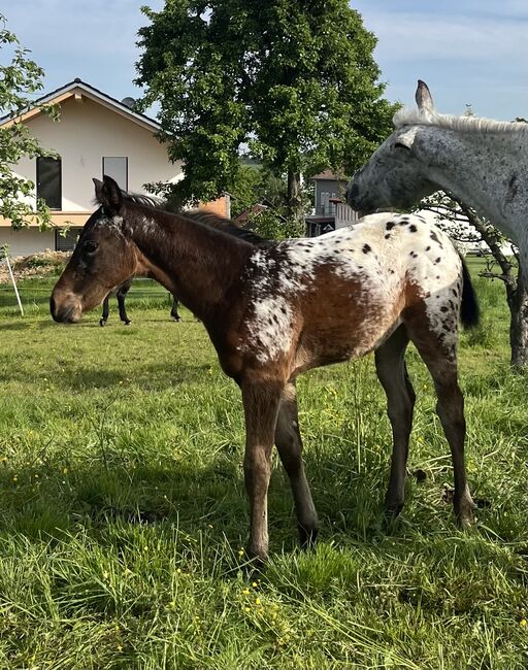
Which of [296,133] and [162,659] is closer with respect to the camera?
[162,659]

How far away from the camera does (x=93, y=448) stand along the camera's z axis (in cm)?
502

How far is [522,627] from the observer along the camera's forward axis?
9.29 feet

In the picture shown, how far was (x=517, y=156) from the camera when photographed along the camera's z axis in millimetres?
3463

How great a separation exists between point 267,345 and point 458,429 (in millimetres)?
1276

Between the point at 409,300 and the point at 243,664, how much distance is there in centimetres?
200

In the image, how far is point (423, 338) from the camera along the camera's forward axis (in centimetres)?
364

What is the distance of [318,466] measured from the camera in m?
4.47

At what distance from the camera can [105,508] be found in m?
4.06

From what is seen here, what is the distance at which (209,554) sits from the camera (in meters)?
3.43

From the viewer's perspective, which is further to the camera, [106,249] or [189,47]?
[189,47]

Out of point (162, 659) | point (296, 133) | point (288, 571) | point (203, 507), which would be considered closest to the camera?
point (162, 659)

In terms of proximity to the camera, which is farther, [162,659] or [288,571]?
[288,571]

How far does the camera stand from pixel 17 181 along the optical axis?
25.5 feet

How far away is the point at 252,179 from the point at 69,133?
30.8 feet

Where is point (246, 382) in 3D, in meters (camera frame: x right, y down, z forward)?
(-0.08, 0.23, 3.25)

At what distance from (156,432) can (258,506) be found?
80.0 inches

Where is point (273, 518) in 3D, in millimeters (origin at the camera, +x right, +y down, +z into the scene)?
(57, 1073, 3891)

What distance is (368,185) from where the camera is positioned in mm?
4207

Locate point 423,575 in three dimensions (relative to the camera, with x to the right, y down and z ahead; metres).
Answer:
(0.76, 1.15, 3.17)

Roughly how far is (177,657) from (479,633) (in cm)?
125

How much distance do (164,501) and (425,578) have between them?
1.75 m

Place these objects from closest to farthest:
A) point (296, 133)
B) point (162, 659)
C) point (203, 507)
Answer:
1. point (162, 659)
2. point (203, 507)
3. point (296, 133)
